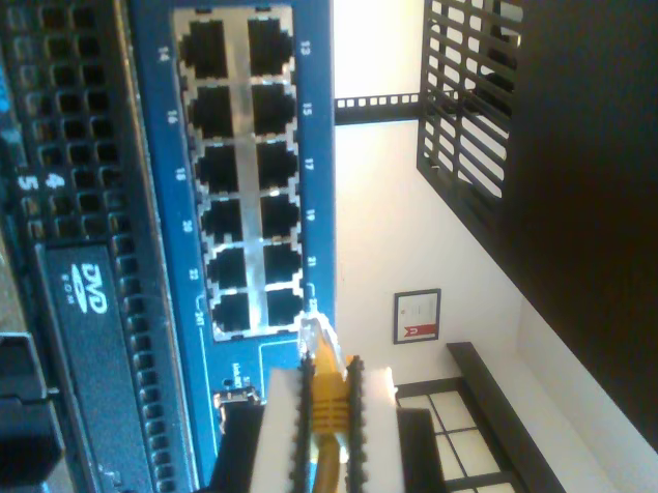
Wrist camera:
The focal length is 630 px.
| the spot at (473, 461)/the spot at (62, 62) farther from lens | spot at (473, 461) |
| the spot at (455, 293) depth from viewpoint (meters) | 3.3 |
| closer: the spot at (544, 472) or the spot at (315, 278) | spot at (315, 278) |
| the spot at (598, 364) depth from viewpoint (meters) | 0.3 |
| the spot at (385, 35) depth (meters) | 2.4 |
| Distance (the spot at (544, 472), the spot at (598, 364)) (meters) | 2.7 |
